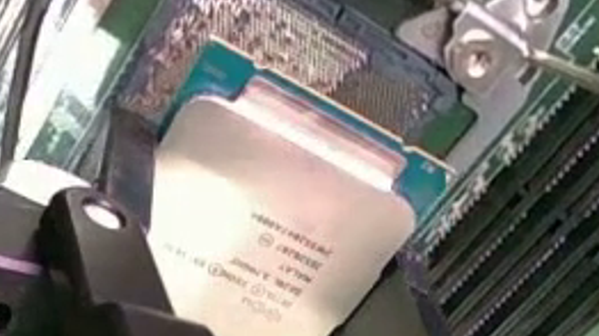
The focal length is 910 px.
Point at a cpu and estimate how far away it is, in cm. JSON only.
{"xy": [305, 186], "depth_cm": 14.0}
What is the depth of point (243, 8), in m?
0.149
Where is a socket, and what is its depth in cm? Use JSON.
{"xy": [259, 24], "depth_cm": 15.1}
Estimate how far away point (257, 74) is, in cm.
13.9
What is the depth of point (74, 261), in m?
0.101
